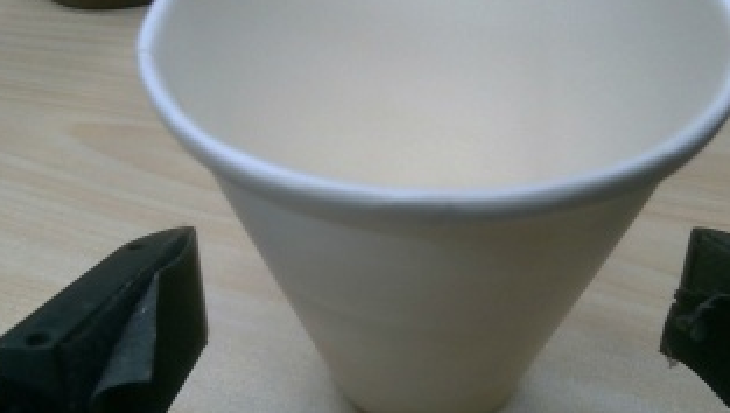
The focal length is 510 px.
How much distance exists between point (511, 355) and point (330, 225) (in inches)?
1.86

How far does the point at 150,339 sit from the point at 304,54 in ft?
0.186

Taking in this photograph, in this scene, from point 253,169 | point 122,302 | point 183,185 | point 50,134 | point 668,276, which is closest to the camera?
point 253,169

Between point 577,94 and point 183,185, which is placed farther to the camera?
point 183,185

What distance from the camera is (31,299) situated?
15.2 centimetres

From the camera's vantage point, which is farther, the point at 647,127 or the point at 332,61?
the point at 332,61

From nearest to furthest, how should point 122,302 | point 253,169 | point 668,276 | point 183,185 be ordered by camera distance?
point 253,169 < point 122,302 < point 668,276 < point 183,185

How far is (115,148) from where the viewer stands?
0.195 metres

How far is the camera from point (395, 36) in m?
0.102

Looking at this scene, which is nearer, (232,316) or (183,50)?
(183,50)

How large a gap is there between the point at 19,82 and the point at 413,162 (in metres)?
0.210

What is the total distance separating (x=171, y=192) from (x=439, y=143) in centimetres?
10.5

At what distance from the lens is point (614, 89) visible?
0.277ft

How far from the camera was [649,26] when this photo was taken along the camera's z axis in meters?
0.077

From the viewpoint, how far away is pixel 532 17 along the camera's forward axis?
94 millimetres

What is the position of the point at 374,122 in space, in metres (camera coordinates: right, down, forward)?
(0.002, -0.017, 0.103)

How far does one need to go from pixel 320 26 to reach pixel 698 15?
62 mm

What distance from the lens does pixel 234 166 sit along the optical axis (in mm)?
45

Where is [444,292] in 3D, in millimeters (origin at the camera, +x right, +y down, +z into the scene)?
(9, 10, 59)

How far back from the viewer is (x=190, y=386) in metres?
0.129

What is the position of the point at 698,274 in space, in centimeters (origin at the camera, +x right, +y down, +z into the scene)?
(5.3, 1.1, 7.8)

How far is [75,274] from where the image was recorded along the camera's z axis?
156mm

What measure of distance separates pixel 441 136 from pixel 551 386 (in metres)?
0.065
